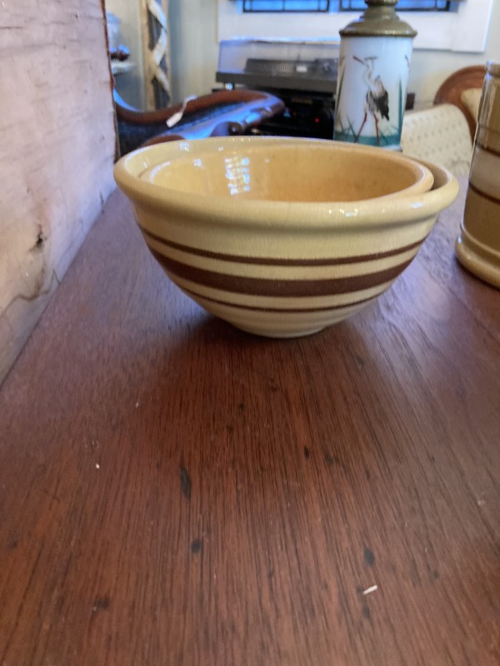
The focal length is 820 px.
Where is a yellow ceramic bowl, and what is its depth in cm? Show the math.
Location: (277, 227)
Edges: (135, 210), (420, 242)
Span in pixels = √((420 − 135)² + (242 − 210)²) = 287 px
Actual span ≈ 20.9 cm
Depth = focal length × actual span ÷ span in pixels = 820 × 20.9 ÷ 287 = 59.7 cm
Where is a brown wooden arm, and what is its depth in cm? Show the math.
Location: (207, 101)
Edges: (117, 116), (283, 105)
Span in pixels = √((283 − 117)² + (116 − 105)²) = 166 px
Actual span ≈ 36.4 cm
Depth = focal length × actual span ÷ span in pixels = 820 × 36.4 ÷ 166 = 179.8 cm
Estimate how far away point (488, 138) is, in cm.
75.3
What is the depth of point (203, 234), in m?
0.581
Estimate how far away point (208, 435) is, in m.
0.575
